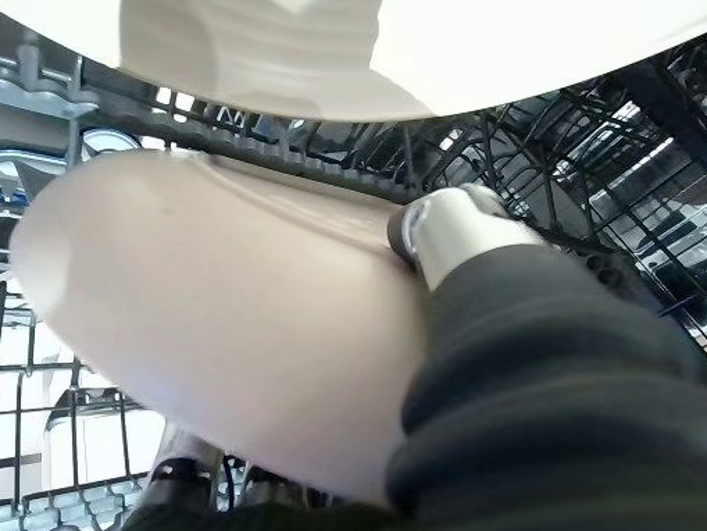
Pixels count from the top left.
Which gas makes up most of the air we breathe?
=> Nitrogen.
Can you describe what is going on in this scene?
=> A gripper with a dark ridged sleeve and a pale tip is up against a pale plate. Another pale, rounded dish fills the top of the view. Dark wire racks, like those in a dishwasher, surround them.
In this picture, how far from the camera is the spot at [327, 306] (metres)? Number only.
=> 0.086
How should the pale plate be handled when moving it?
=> Grip the rim firmly and lift gently.
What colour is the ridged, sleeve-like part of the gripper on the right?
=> The ridged part is black.
